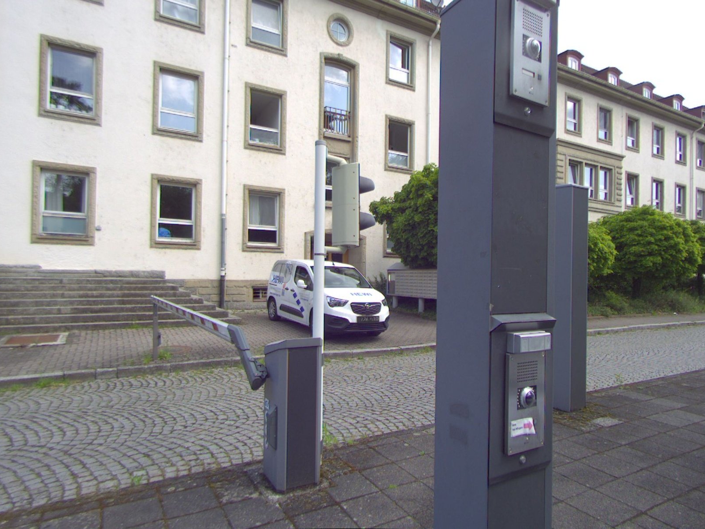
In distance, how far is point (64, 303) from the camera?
1013 centimetres

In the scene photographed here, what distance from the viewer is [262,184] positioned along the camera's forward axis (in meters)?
15.6

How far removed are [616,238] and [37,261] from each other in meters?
21.5

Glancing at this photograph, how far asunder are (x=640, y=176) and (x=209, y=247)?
27.4 metres

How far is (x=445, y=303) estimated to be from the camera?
1544 cm

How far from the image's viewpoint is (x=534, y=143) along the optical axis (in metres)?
1.32

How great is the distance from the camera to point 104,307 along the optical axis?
1053cm

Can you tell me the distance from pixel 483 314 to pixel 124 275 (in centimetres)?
1087

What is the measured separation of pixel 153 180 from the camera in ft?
45.1

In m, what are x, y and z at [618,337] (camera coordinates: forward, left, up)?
(11.10, -6.79, -1.79)

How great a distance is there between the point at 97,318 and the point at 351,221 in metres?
9.38

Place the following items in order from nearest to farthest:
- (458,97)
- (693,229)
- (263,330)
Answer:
1. (458,97)
2. (263,330)
3. (693,229)

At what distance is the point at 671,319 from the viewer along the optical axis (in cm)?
1600

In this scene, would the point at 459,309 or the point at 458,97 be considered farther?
the point at 459,309

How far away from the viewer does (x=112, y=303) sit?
418 inches

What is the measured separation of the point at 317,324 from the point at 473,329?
4582 millimetres

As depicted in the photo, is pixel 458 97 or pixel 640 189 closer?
pixel 458 97

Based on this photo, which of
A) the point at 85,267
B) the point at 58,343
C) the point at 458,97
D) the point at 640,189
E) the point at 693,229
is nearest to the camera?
the point at 458,97

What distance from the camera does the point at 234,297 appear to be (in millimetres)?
15007

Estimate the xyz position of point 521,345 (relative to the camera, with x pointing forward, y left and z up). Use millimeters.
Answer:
(10000, -3900, -1803)

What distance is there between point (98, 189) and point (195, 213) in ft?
9.38

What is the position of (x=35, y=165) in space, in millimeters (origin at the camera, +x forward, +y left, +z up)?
(12302, 8999, 2715)

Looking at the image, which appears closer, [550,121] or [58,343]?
[550,121]
